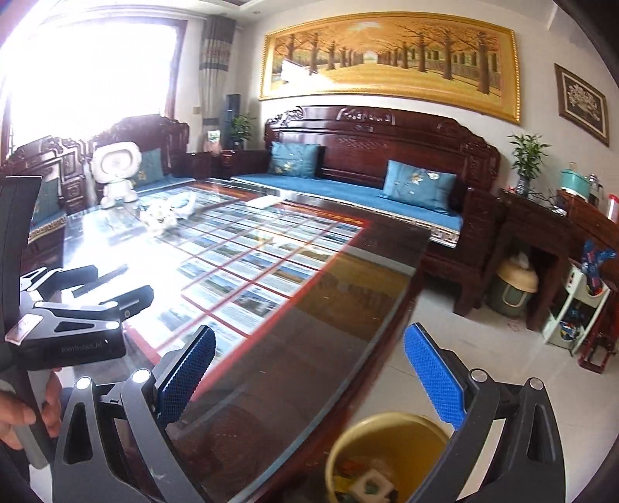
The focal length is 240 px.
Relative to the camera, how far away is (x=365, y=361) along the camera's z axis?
0.880 feet

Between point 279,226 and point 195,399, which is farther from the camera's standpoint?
point 279,226

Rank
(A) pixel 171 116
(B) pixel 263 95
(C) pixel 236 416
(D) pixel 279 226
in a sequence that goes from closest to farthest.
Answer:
(C) pixel 236 416, (D) pixel 279 226, (A) pixel 171 116, (B) pixel 263 95

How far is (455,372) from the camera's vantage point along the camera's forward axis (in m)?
0.068

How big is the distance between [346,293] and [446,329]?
935 millimetres

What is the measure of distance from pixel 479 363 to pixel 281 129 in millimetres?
2393

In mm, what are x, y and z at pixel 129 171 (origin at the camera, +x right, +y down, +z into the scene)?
(-824, -411, 813)

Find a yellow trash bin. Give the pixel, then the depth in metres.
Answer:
[390,453], 0.453 metres

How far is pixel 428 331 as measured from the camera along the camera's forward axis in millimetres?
1018

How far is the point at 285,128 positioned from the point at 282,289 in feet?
6.939

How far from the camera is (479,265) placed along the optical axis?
3.291ft

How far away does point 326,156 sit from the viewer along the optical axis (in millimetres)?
1889

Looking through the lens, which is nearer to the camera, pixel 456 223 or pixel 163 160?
pixel 456 223

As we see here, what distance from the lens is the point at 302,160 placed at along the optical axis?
6.203 ft

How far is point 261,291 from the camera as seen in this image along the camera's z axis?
1.242 ft

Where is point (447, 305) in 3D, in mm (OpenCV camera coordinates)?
(807, 262, 1195)

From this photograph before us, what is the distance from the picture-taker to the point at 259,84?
2.044 metres

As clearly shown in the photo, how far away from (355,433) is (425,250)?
1.603 feet
